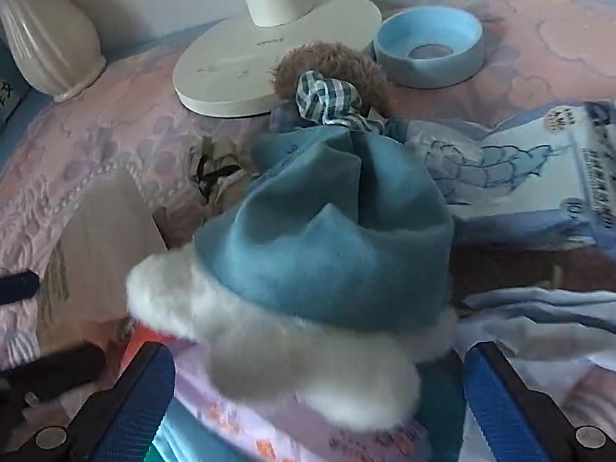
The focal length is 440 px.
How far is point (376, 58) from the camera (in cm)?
23.8
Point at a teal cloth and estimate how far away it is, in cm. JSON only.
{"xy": [343, 232], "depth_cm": 10.8}
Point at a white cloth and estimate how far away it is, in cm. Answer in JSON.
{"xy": [551, 335], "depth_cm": 11.8}
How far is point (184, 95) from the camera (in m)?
0.272
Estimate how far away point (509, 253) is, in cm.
16.8
